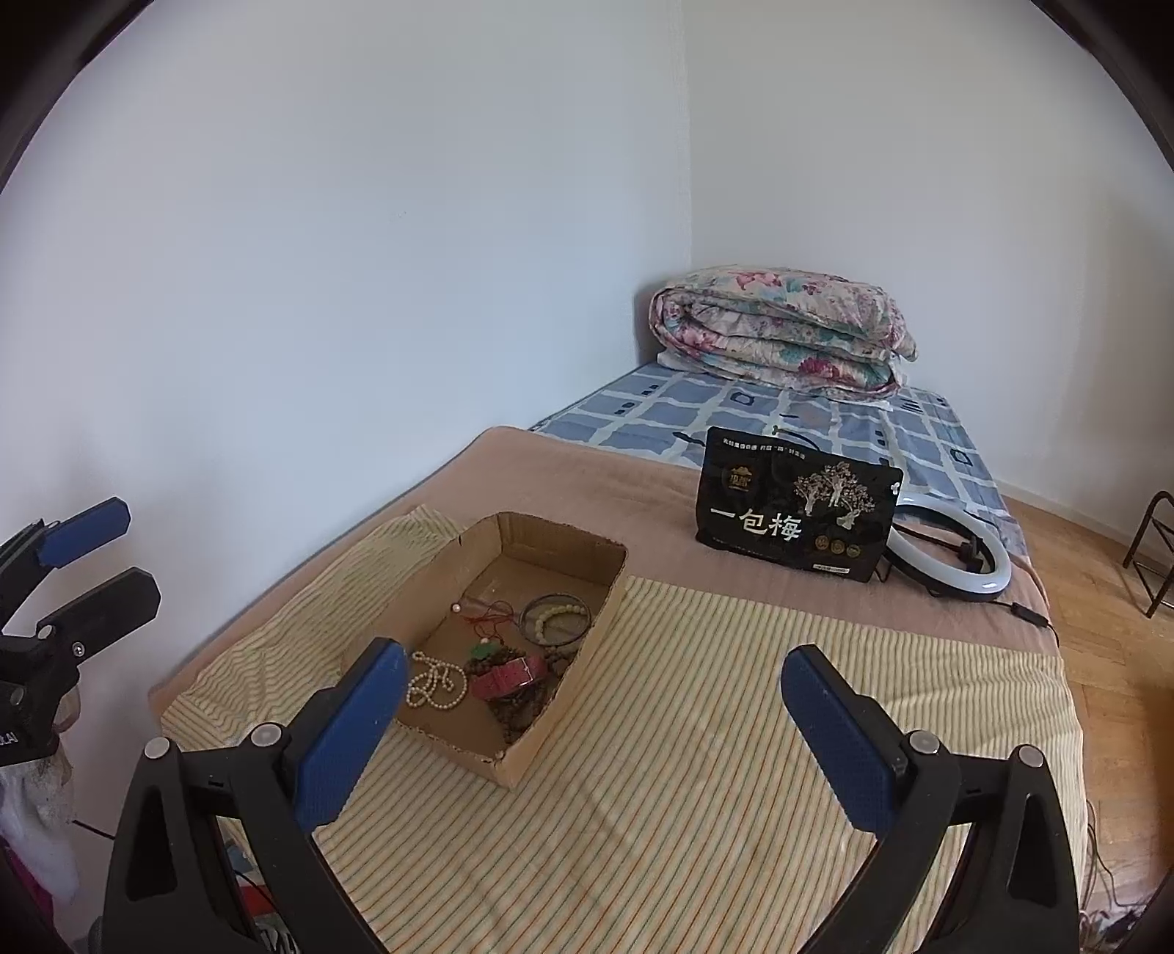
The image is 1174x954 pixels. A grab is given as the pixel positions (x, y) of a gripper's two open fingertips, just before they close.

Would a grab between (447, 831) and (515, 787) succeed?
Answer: No

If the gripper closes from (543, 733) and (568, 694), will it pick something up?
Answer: No

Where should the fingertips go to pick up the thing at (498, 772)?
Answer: [[533, 707], [572, 732]]

